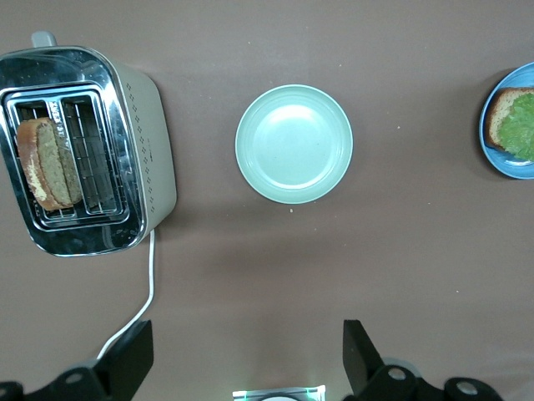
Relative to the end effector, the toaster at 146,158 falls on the left.
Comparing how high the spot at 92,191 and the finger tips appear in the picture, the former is higher.
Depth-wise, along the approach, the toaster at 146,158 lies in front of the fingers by 27 cm.
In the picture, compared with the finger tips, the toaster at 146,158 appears higher.
